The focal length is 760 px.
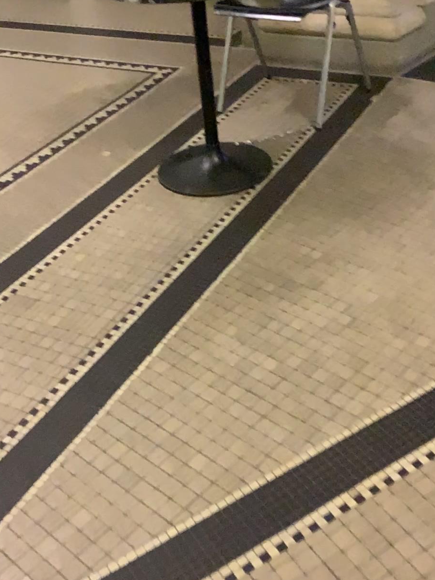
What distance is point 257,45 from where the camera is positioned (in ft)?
12.6

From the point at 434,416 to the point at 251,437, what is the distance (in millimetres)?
426

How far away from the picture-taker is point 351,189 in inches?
105

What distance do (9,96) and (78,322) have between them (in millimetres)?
1998

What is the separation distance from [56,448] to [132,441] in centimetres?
18

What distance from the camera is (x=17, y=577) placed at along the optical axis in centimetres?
147

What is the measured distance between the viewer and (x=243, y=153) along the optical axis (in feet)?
9.63

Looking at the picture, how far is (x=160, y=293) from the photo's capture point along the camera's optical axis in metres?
2.24

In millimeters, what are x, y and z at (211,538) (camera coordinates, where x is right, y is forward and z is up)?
(-12, 1513, -499)

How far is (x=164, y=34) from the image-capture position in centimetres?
433

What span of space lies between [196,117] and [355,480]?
2046 mm

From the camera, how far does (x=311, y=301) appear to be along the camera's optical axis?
84.0 inches

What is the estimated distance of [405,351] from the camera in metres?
1.92

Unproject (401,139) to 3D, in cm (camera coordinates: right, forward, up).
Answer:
(71, 295, 58)

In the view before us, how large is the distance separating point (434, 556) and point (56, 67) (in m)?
3.34

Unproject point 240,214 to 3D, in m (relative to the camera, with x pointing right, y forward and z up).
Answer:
(0.08, 2.58, 0.25)

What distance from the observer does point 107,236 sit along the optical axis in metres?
2.54

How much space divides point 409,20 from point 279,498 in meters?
2.70
